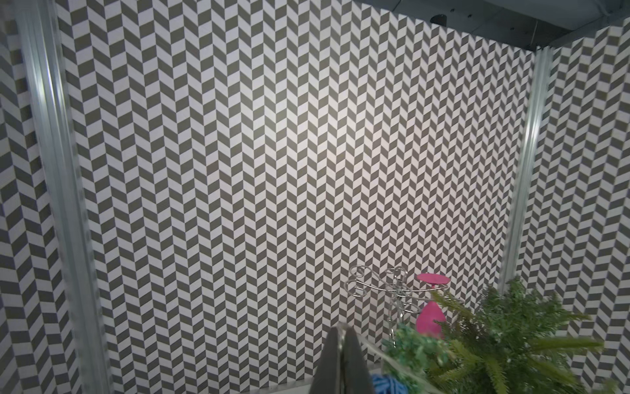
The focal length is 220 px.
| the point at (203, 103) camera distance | 18.2 in |
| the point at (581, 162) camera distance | 23.4 in |
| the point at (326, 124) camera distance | 21.2 in |
